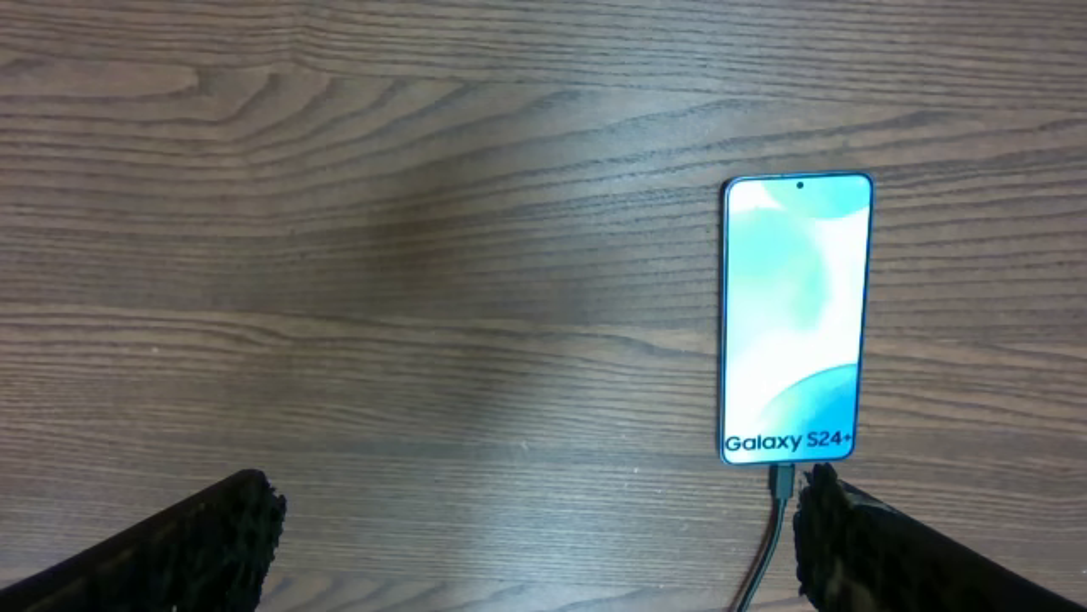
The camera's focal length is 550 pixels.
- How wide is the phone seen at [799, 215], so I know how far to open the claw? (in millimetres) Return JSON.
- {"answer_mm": 75}
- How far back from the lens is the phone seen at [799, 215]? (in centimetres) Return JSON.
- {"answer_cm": 27.7}
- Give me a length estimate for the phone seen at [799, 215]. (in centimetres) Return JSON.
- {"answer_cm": 15.5}
